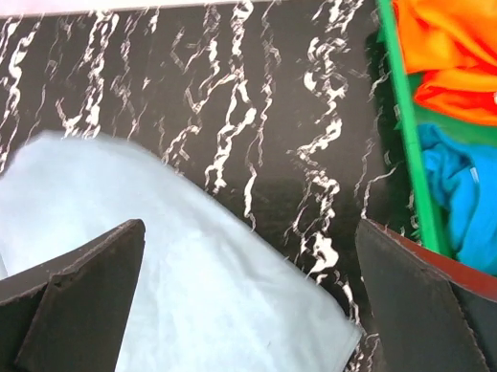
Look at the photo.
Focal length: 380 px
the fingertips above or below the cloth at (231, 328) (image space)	above
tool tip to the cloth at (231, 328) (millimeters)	290
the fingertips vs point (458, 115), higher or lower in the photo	lower
